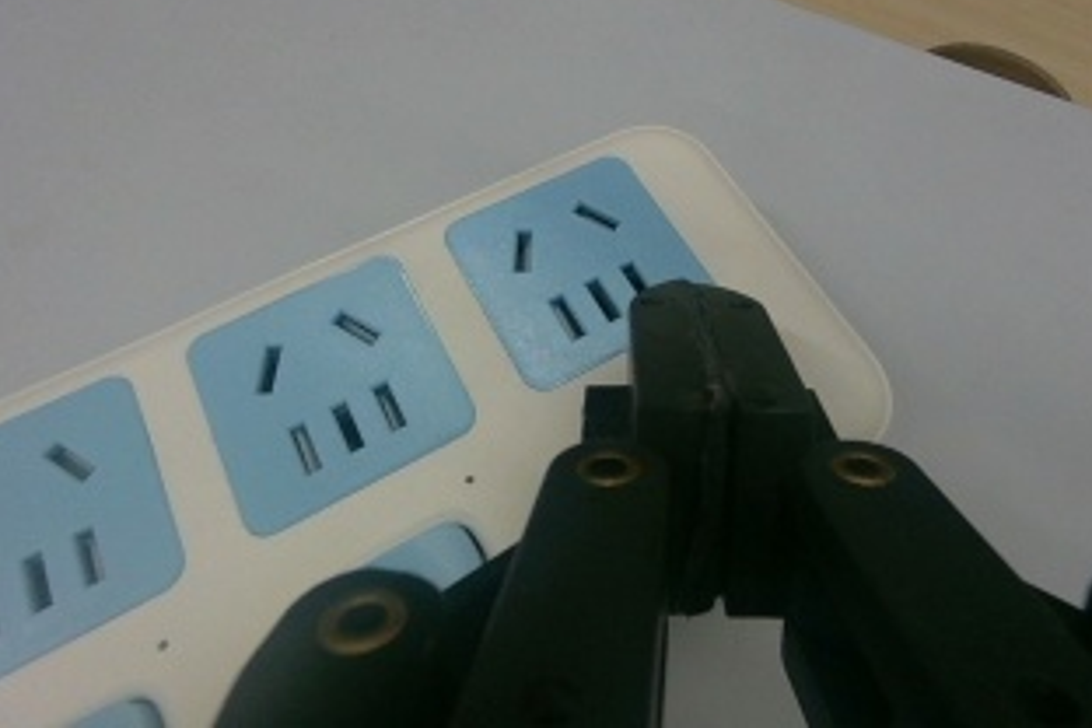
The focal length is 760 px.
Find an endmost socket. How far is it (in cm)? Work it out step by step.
Location: (582, 267)
Edges: (486, 317), (663, 217)
Size in the image = sqrt((663 - 486)^2 + (317 - 217)^2) = 203 px
Real size ≈ 3.3 cm
Depth = focal length * real size / size in the image = 760 * 3.3 / 203 = 12.4 cm
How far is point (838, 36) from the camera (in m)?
0.191
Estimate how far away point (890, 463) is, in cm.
7.2
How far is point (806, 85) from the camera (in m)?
0.183
